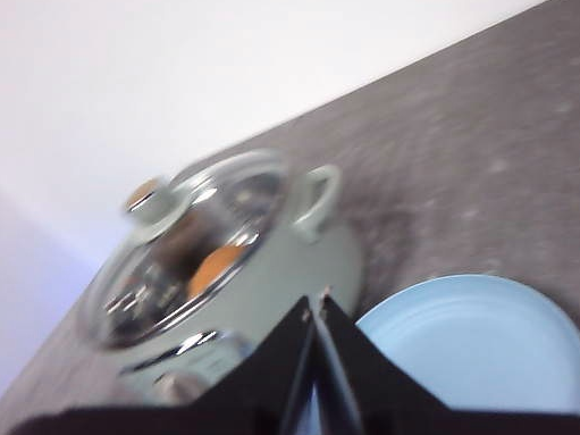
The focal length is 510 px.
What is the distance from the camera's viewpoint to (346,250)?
17.51 inches

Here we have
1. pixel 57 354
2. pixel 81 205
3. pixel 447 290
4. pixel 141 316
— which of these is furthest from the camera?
pixel 81 205

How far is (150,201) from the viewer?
455mm

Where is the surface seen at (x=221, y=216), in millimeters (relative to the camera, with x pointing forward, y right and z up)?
(554, -73, 1)

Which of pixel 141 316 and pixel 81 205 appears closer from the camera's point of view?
pixel 141 316

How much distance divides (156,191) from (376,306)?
0.222 metres

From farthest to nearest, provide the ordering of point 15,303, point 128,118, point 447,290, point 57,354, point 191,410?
point 15,303, point 128,118, point 57,354, point 447,290, point 191,410

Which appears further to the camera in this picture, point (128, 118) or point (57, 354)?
point (128, 118)

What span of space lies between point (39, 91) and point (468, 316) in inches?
38.68

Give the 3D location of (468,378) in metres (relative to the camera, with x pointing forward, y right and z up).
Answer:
(0.348, 0.122, -0.111)

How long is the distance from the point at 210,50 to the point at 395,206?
51.7 centimetres

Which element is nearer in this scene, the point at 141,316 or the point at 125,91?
the point at 141,316

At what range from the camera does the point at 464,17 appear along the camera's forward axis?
2.403 ft

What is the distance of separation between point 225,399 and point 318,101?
86.8 centimetres

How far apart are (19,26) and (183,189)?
2.300 ft

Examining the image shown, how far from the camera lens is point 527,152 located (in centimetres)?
48.1

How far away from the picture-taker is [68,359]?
784 millimetres

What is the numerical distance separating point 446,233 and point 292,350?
0.401 m

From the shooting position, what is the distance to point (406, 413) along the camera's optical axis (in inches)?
2.41

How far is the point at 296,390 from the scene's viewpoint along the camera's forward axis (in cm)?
9.2

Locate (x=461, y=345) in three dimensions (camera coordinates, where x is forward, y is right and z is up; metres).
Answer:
(0.370, 0.125, -0.094)

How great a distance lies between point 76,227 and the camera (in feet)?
4.209

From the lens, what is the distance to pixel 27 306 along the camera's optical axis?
144.3cm
